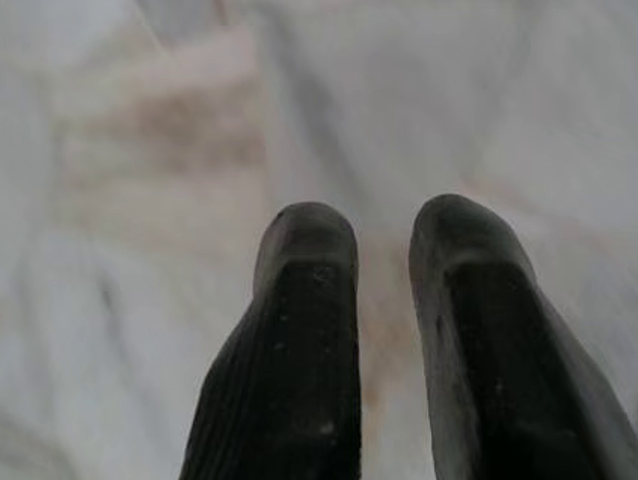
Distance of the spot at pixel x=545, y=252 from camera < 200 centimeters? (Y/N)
Y.

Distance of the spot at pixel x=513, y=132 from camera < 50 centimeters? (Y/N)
N.

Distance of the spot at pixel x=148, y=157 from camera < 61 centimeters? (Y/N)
N.

